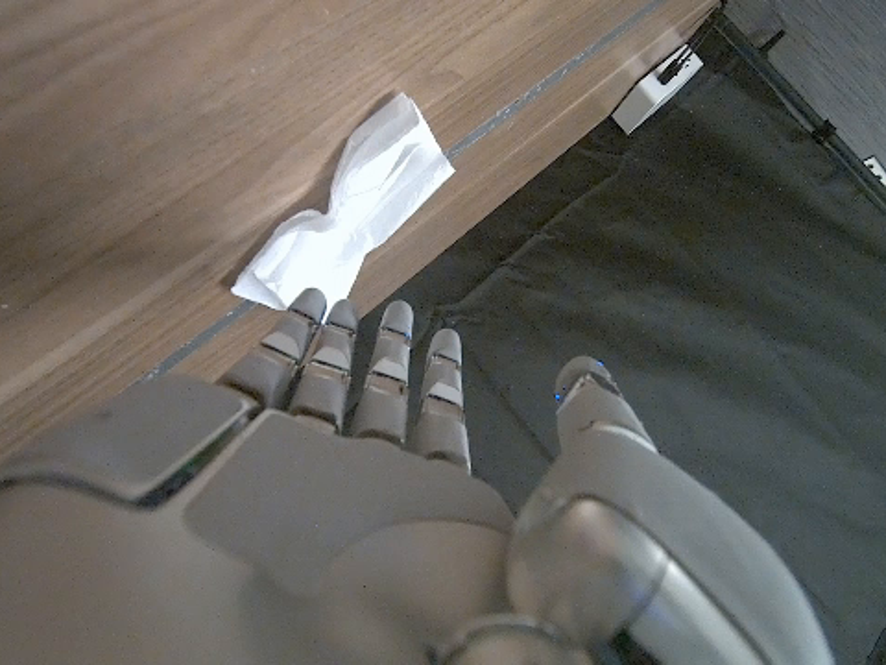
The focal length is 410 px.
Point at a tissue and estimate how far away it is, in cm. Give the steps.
Location: (355, 185)
Edges: (269, 306), (427, 125)
Span in pixels = √((427 − 269)² + (306 − 125)²) = 240 px
Physical span ≈ 14.4 cm
Distance = focal length × physical span / span in pixels = 410 × 14.4 / 240 = 24.6 cm
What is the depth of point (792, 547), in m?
0.592
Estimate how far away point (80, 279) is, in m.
0.161
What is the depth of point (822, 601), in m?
0.586
